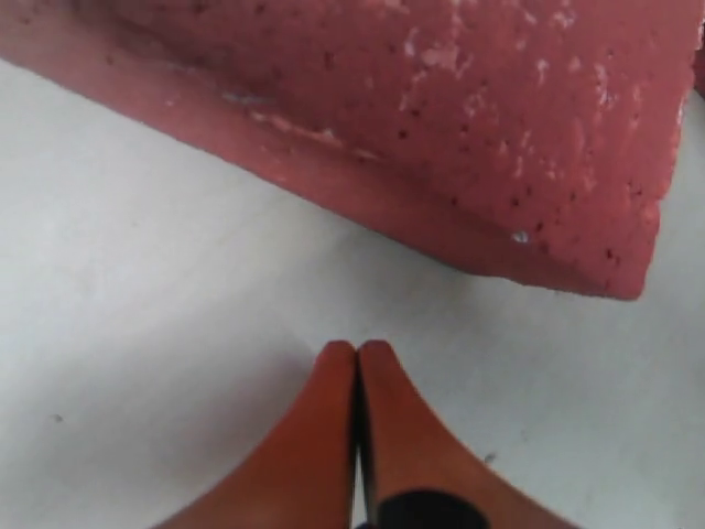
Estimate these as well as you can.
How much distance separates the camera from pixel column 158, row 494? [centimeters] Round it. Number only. 12
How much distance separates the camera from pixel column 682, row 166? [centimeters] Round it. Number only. 20
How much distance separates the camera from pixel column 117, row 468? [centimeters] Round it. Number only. 12
